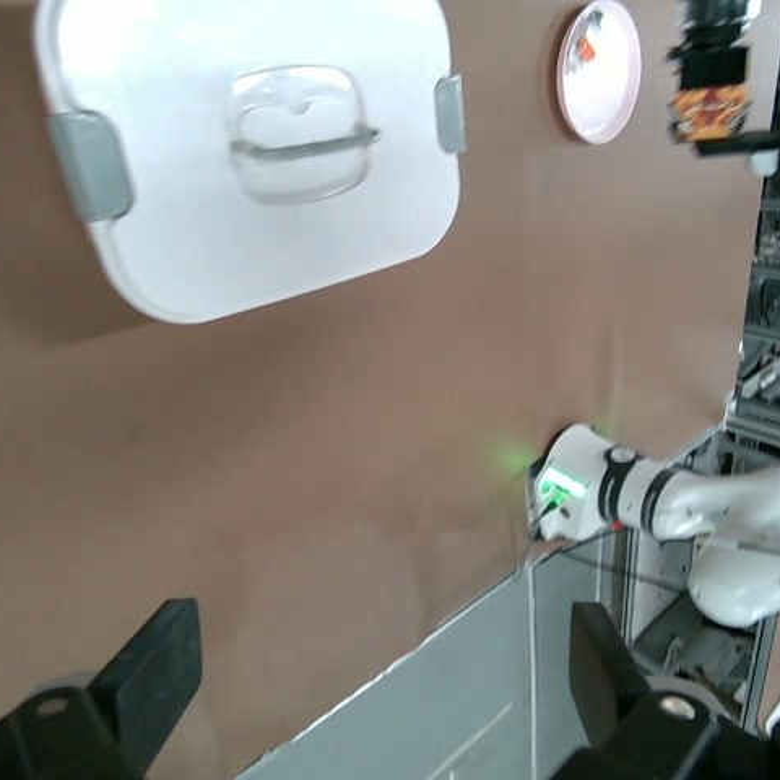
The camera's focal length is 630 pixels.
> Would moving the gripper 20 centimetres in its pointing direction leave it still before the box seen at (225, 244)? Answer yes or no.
yes
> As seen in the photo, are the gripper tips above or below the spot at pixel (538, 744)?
above
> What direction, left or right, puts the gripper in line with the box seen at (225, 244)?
left
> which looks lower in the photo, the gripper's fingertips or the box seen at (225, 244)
the gripper's fingertips
